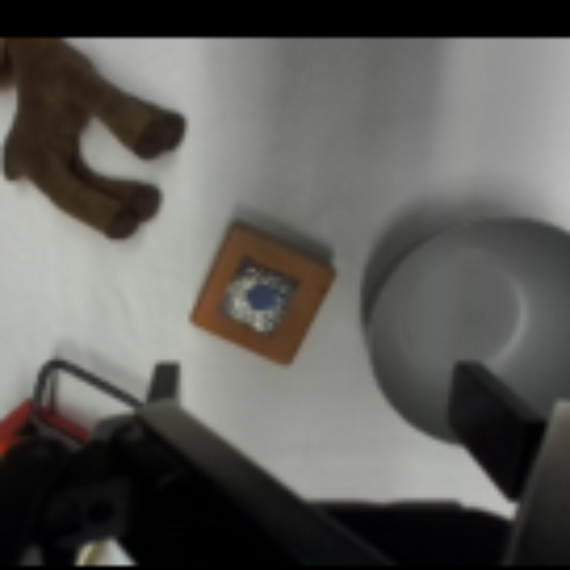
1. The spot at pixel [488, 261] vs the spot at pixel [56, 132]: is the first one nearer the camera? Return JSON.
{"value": false}
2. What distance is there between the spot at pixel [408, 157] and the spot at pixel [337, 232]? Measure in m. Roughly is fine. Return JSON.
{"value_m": 0.08}
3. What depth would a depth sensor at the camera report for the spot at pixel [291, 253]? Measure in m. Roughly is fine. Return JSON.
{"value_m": 0.40}
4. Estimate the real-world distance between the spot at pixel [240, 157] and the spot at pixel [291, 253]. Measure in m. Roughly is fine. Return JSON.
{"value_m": 0.09}
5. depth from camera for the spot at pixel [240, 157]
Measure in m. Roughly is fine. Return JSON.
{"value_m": 0.42}
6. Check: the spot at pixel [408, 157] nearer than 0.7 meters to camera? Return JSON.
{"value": true}
